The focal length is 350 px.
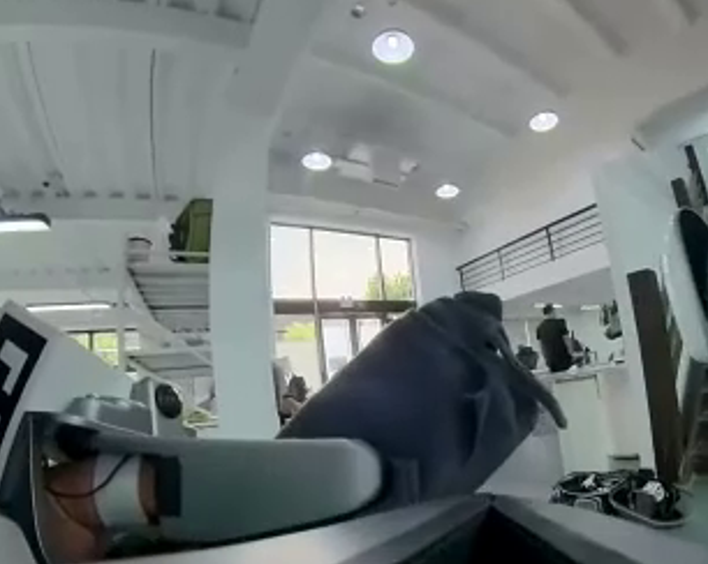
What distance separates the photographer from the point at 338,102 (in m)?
6.213

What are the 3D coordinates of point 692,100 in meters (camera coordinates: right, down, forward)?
(5.337, -3.513, 3.844)

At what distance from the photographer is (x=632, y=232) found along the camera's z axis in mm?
1831

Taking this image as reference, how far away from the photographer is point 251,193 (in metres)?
1.893

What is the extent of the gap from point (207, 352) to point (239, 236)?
1.891ft

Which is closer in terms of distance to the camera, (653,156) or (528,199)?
(653,156)

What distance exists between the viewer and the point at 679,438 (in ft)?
4.055

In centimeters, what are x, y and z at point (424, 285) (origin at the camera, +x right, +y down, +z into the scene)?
(171.5, 7.0, 873.7)

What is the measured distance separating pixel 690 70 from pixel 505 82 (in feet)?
10.777

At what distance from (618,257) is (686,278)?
1433mm

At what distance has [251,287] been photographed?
1.778 metres

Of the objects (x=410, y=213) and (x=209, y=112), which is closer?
(x=209, y=112)

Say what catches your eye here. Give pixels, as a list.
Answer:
- cloth [422, 394]

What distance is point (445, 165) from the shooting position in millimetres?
7590

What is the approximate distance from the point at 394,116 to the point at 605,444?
6.418 meters

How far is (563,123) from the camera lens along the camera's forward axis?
6.044m

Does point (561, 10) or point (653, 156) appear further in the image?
point (561, 10)

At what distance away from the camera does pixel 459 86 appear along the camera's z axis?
18.962 feet
